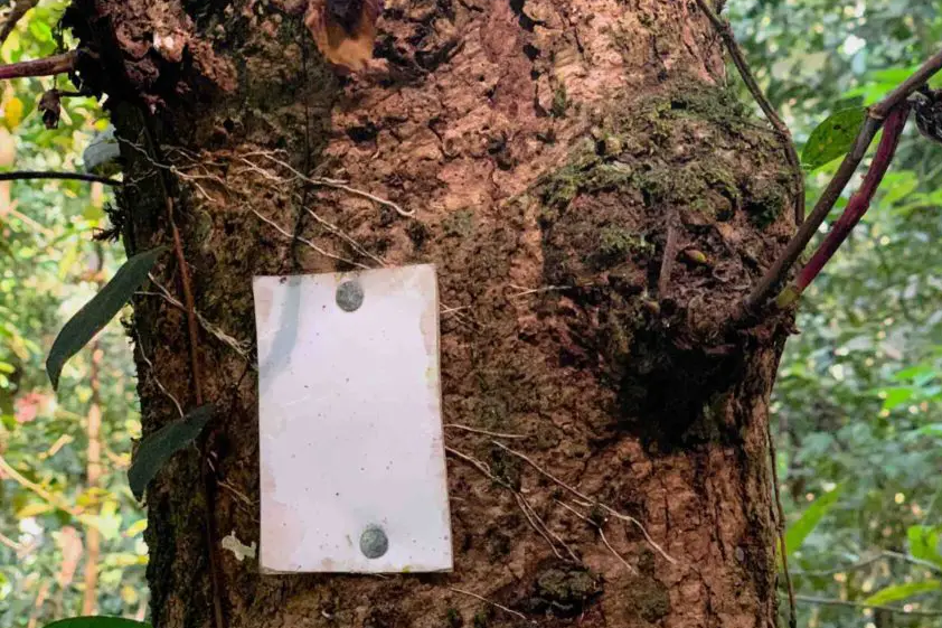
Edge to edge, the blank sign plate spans 9.3 centimetres.
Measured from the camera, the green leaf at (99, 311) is 60.3 centimetres away.
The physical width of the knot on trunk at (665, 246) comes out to 11.7 centimetres.
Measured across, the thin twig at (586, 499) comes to 0.3 centimetres.
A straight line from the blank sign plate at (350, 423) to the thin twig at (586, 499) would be 12.7 centimetres long.
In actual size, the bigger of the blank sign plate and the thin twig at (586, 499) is the blank sign plate.
